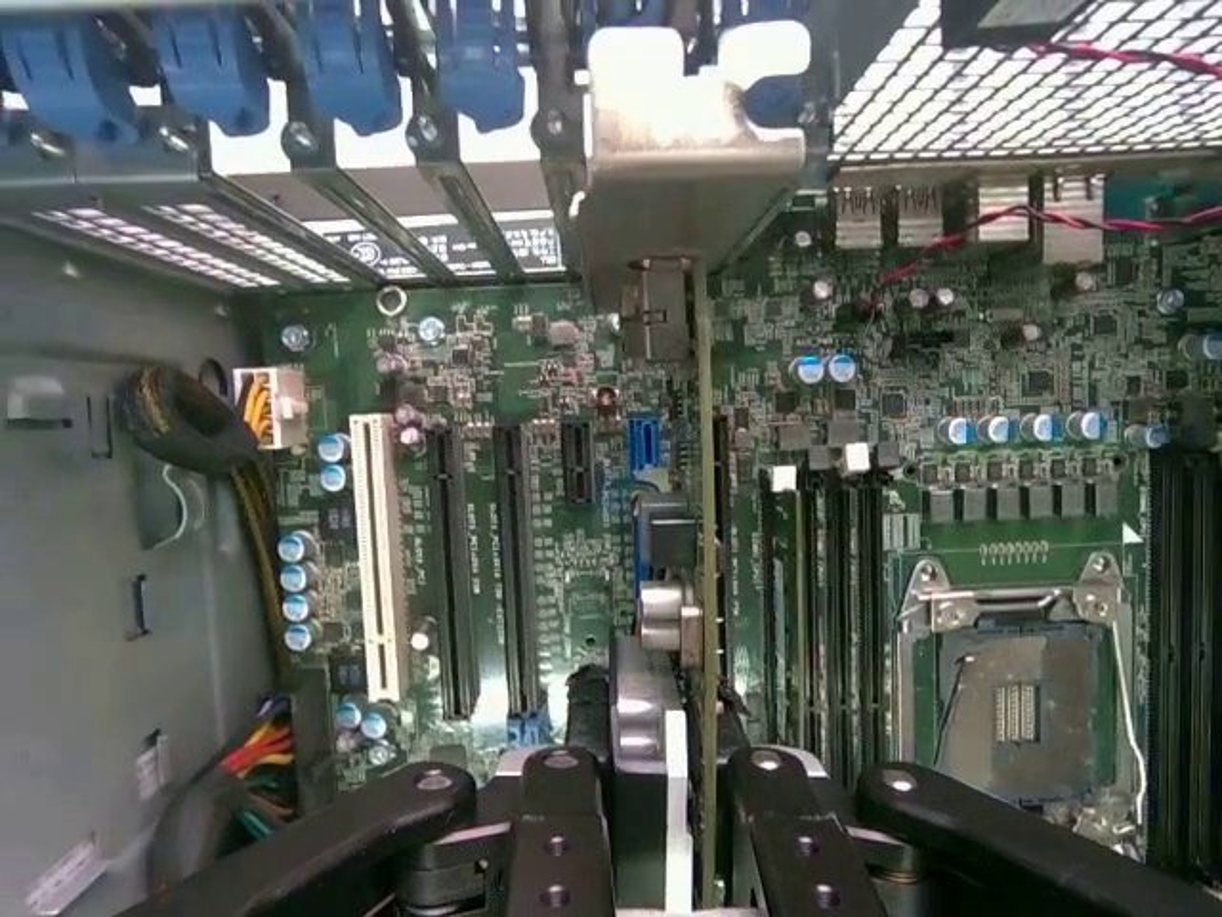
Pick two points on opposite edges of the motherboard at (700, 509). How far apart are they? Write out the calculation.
True size: about 27.7 cm
Endpoints: (277, 479), (1158, 542)
Size in the image = sqrt((1158 - 277)^2 + (542 - 479)^2) = 883 px
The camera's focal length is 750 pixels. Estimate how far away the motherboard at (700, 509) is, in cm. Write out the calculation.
Distance from the camera = focal length * true size / size in the image = 750 * 27.7 / 883 = 23.5 cm
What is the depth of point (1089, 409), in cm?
23.2
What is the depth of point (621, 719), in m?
0.116
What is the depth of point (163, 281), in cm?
18.9
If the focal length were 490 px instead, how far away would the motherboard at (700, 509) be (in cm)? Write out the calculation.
Distance from the camera = focal length * true size / size in the image = 490 * 27.7 / 883 = 15.4 cm
